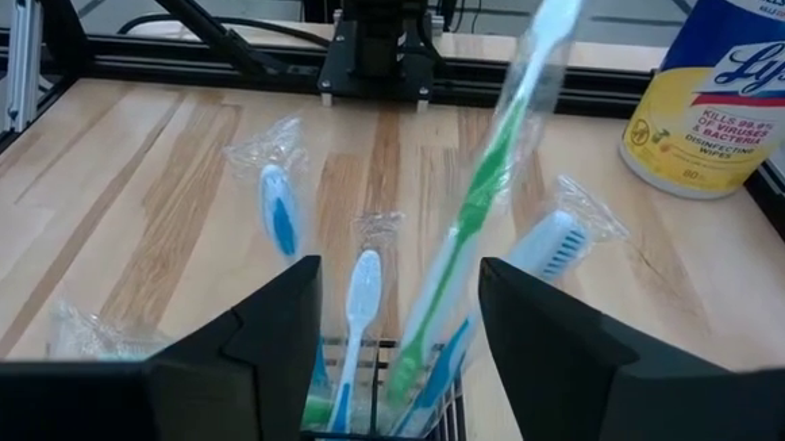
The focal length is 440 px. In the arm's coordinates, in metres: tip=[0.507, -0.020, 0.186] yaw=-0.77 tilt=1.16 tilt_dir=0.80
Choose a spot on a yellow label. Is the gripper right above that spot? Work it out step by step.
Yellow label: pixel (700, 141)
Spot straight below the gripper: (381, 416)
Error right in the picture: about 0.277 m
Error up in the picture: about 0.231 m
Picture right, in the arm's axes = (cos(yaw), sin(yaw)) = (cos(-0.77), sin(-0.77)) = (0.718, -0.696)
Picture up, in the arm's axes = (-sin(yaw), cos(yaw)) = (0.696, 0.718)
Move = error right * picture right + error up * picture up = 0.277 * (0.718, -0.696) + 0.231 * (0.696, 0.718) = (0.360, -0.027) m
New position = tip + move = (0.507, -0.020) + (0.360, -0.027) = (0.867, -0.047) m
Length of the move = sqrt(0.360^2 + (-0.027)^2) = 0.361 m
Lined up (within 0.02 m)? 0.361 >= 0.02, so no
